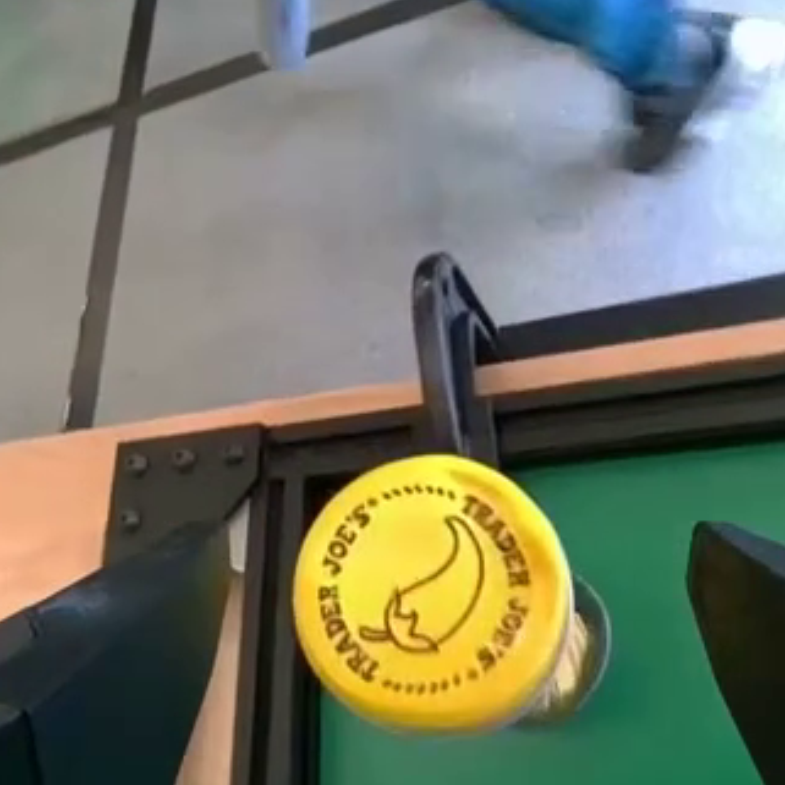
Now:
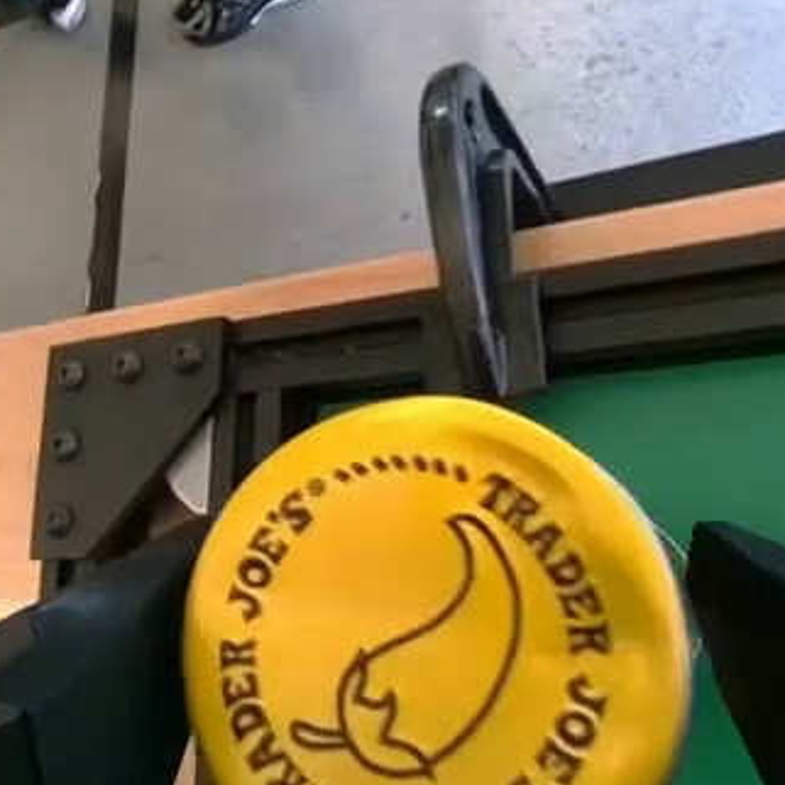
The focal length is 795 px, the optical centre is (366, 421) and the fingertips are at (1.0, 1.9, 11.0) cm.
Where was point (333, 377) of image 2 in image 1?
[343, 468]
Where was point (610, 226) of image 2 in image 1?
[547, 364]
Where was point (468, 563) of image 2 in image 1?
[455, 542]
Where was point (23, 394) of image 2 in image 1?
[84, 482]
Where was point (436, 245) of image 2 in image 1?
[422, 375]
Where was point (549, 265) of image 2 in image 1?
[500, 391]
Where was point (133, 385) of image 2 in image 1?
[187, 473]
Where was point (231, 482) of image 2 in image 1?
[265, 544]
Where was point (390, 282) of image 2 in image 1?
[386, 400]
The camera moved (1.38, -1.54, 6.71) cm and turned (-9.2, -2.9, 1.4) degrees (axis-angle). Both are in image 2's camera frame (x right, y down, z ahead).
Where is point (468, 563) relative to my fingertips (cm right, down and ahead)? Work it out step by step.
Same point in image 1: (455, 542)
Lens distortion: small
Corrected for the turn = (455, 542) rotated by (9.2, 2.9, -1.4) degrees = (496, 411)
Parallax in y = 411 − 563 = -152 px
Pixels from centre = 411 − 421 = -10 px
Depth = (focal length × move down − pixels from centre × move ahead) / parallax = (795 × (-1.54) − (-10) × 6.71) / (-152) = (-1224.3 − (-67.1)) / (-152) = -1157.2 / (-152) = 7.6 cm
Right of the camera = (x − centre x) × depth / focal length = (468 − 366) × 7.6 / 795 = 1.0 cm
Down from the camera = (y − centre y) × depth / focal length = (563 − 421) × 7.6 / 795 = 1.4 cm
Offset = (right, down, depth) − fingertips = (1.0, 1.4, 7.6) − (1.0, 1.9, 11.0) = (0.0, -0.5, -3.4) cm
Between the fingers? maybe
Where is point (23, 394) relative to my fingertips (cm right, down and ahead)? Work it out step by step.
Same point in image 1: (84, 482)
Lens distortion: small
Corrected for the turn = (84, 482) rotated by (9.2, 2.9, -1.4) degrees = (129, 360)
Parallax in x = 129 − 23 = 106 px
Pixels from centre = 129 − 366 = -237 px
Depth = (focal length × move right − pixels from centre × move ahead) / parallax = (795 × 1.38 − (-237) × 6.71) / 106 = (1097.1 − (-1590.27)) / 106 = 2687.37 / 106 = 25.4 cm
Right of the camera = (x − centre x) × depth / focal length = (23 − 366) × 25.4 / 795 = -11.0 cm
Down from the camera = (y − centre y) × depth / focal length = (394 − 421) × 25.4 / 795 = -0.9 cm
Offset = (right, down, depth) − fingertips = (-11.0, -0.9, 25.4) − (1.0, 1.9, 11.0) = (-12.0, -2.8, 14.4) cm
Between the fingers? no
